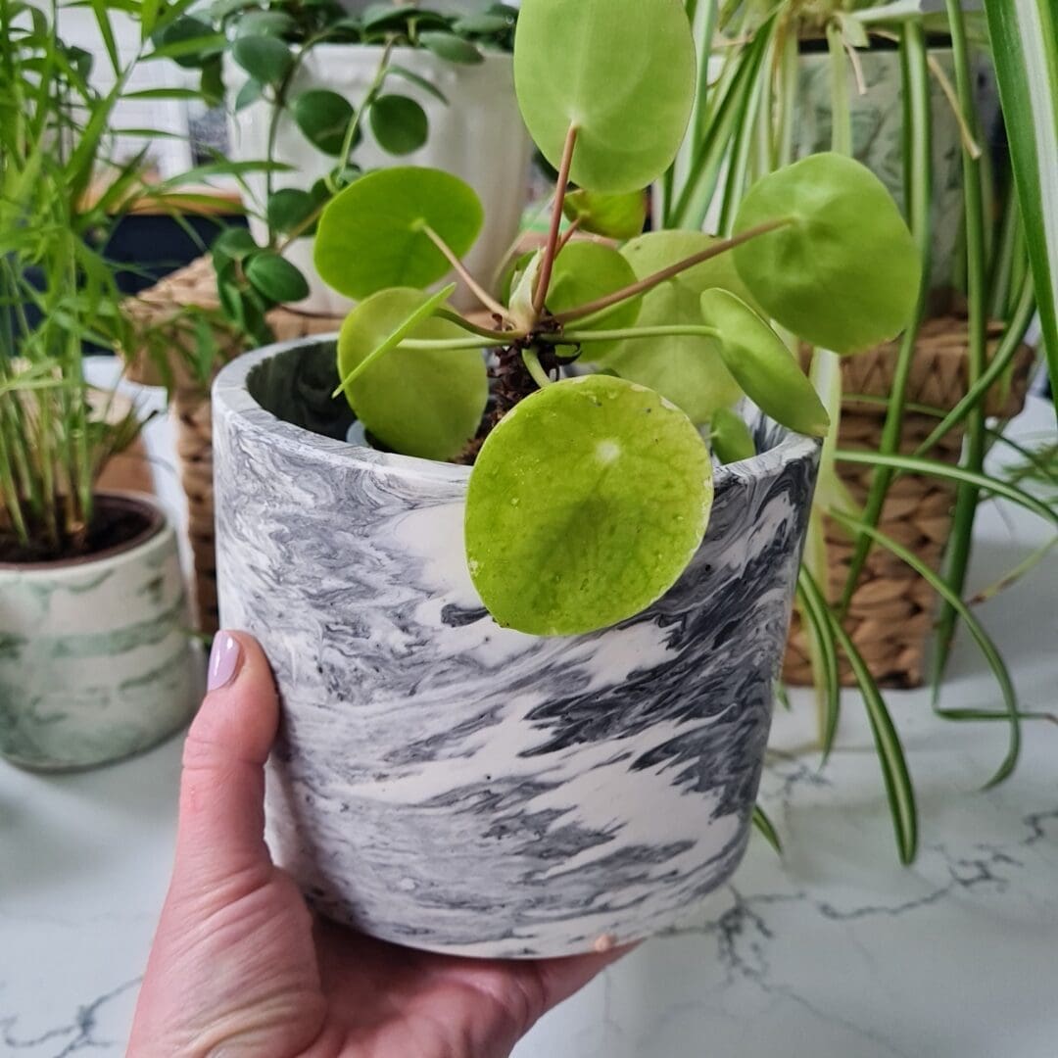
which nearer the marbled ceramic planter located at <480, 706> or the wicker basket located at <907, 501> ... the marbled ceramic planter
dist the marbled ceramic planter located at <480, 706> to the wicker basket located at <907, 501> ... 25.5 cm
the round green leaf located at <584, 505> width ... 5.7 cm
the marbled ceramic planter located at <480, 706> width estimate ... 14.9 cm
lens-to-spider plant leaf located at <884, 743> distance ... 47.1 cm
